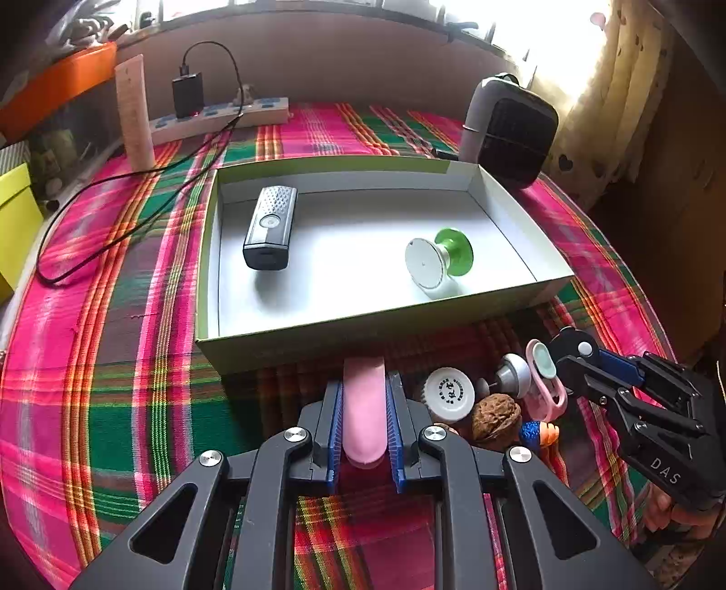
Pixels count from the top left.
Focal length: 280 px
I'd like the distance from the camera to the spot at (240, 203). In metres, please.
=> Around 0.196 metres
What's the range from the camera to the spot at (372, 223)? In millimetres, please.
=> Around 203 millimetres
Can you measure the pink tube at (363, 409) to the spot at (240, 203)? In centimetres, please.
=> Around 18.2 centimetres
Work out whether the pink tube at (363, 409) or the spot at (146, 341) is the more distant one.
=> The spot at (146, 341)
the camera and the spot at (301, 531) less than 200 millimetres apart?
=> Yes
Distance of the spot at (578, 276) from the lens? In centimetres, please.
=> Around 22.5 centimetres
